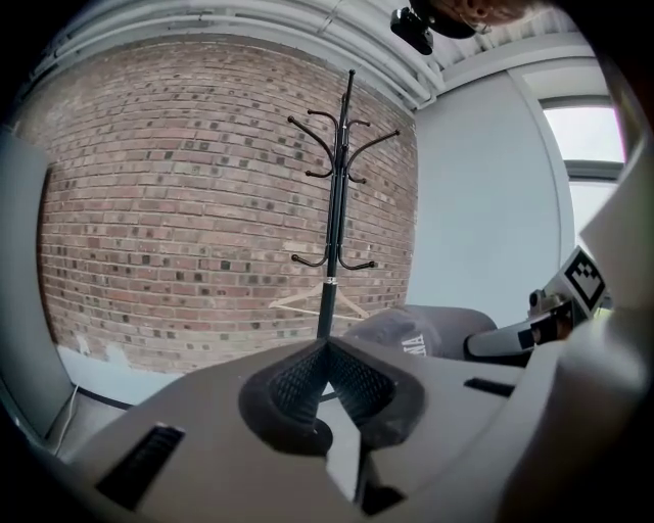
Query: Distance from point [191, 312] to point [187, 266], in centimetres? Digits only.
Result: 21.5
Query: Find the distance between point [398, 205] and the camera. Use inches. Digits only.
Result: 43.5
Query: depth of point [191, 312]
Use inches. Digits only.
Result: 21.9
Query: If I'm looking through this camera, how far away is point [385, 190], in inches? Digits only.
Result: 40.4
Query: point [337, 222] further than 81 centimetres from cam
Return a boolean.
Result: false
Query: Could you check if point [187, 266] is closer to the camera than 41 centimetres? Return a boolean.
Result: false
